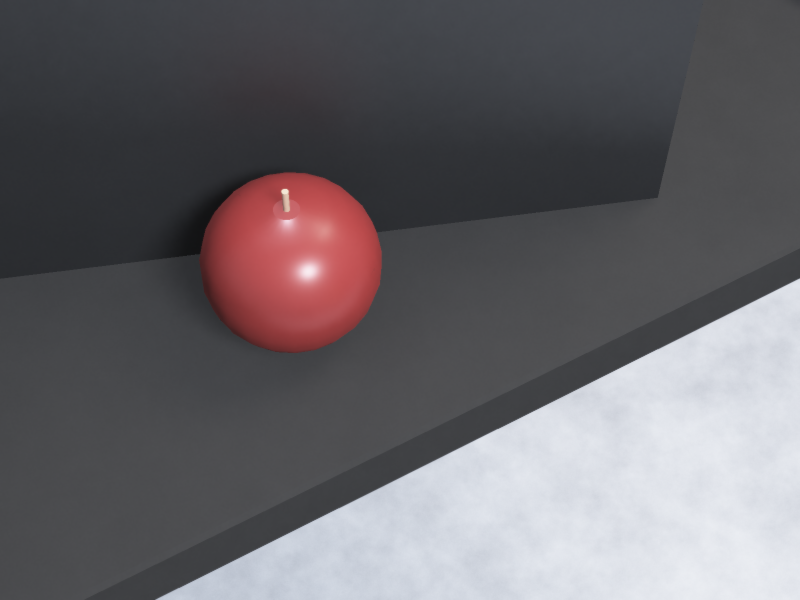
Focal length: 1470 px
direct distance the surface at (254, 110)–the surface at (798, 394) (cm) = 97.7
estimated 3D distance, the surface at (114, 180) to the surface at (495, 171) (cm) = 15.1
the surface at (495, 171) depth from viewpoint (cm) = 59.1
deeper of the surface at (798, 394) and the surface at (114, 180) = surface at (798, 394)
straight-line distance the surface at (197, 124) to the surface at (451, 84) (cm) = 9.5
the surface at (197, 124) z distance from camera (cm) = 54.1
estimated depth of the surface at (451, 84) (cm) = 54.6
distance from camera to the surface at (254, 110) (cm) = 54.0
